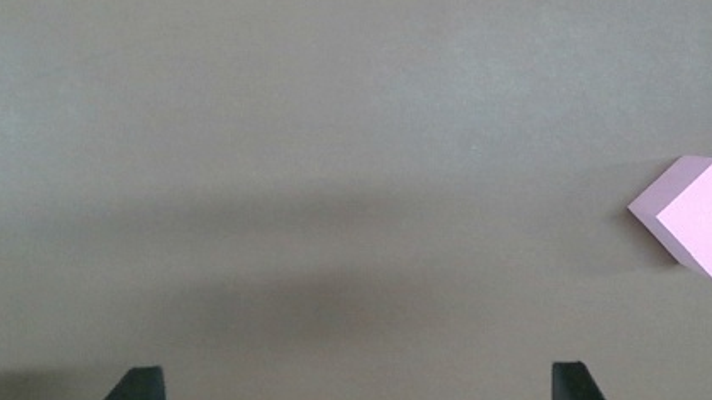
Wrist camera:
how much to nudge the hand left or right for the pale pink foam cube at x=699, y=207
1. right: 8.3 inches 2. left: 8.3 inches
1.
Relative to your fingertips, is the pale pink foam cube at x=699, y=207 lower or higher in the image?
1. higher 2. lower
1.
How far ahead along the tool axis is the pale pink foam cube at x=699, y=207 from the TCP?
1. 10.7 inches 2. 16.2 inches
1.
